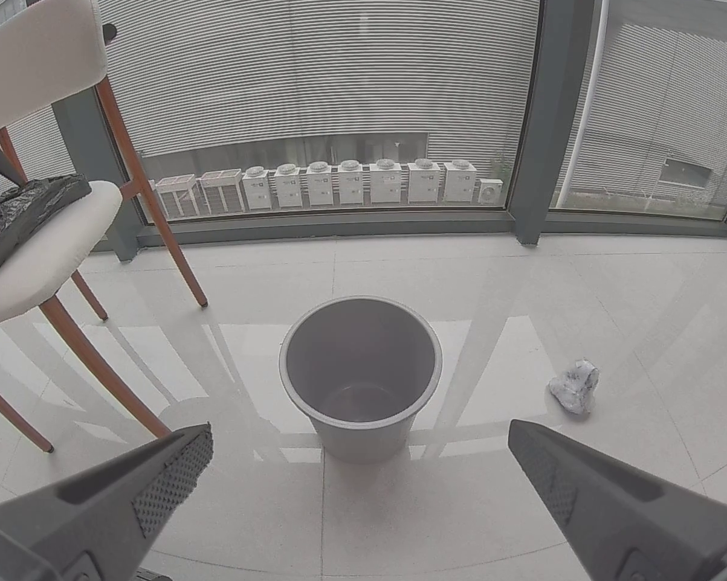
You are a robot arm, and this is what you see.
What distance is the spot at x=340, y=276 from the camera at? Looks like 86.6 centimeters.
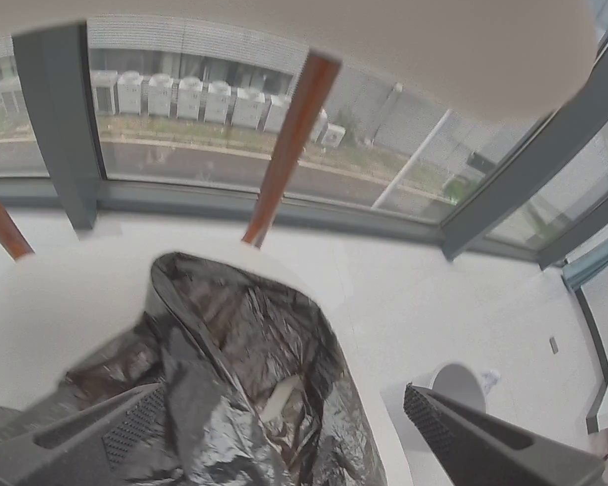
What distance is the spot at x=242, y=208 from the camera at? Looks like 70.9 centimeters.
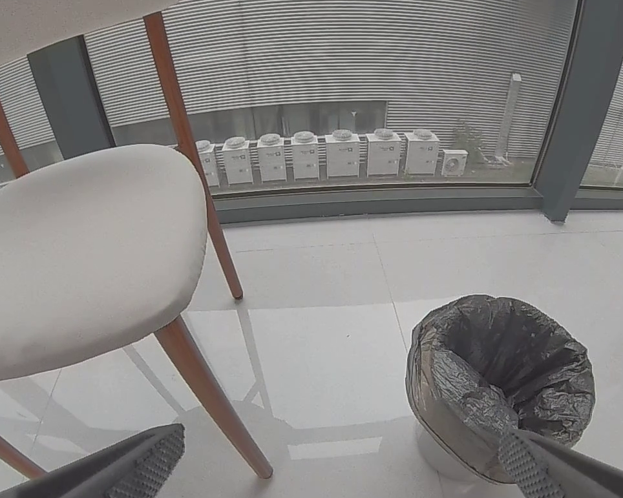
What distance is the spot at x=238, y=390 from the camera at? Looks like 59.8 centimeters.
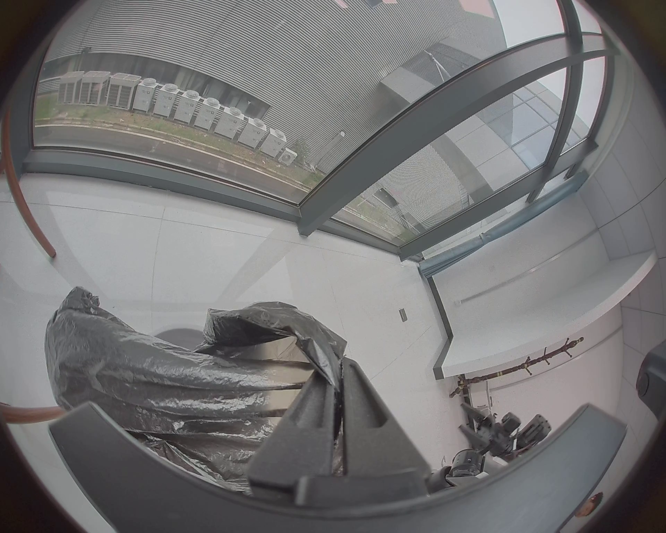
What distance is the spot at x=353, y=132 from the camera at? Looks like 59.6 centimeters.
